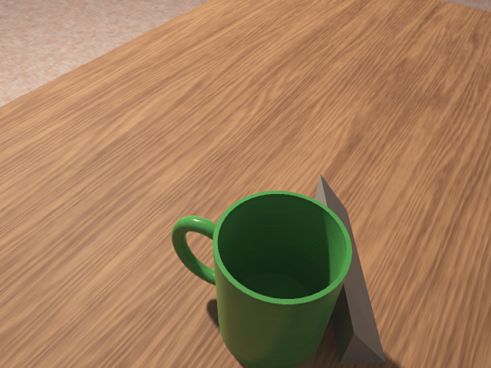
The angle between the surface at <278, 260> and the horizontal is 89°.
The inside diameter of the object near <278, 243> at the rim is 0.072 meters.
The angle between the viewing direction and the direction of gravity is 45°.
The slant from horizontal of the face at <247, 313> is 90°.
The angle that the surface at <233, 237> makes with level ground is 90°.
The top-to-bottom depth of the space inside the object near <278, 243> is 0.089 meters.
